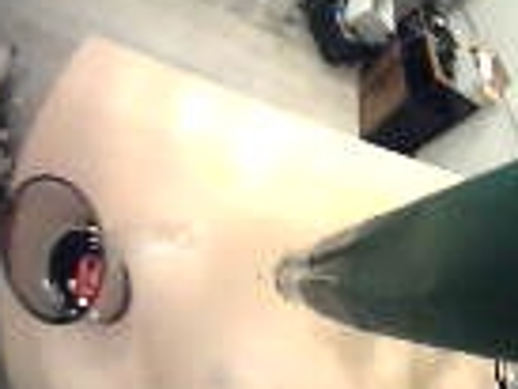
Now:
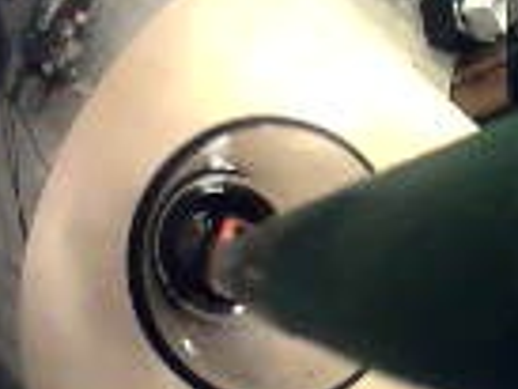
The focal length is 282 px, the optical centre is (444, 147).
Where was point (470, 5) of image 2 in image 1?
[353, 13]
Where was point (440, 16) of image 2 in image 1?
[328, 33]
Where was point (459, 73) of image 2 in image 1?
[365, 82]
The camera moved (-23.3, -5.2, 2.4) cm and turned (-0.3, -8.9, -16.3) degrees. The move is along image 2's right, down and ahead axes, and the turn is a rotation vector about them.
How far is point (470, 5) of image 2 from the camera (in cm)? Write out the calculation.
Match in image 1: (353, 13)
Lens distortion: too large to triangulate
Depth ≈ 174.9 cm
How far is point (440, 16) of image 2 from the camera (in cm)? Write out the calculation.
Match in image 1: (328, 33)
Lens distortion: too large to triangulate
Depth ≈ 190.5 cm
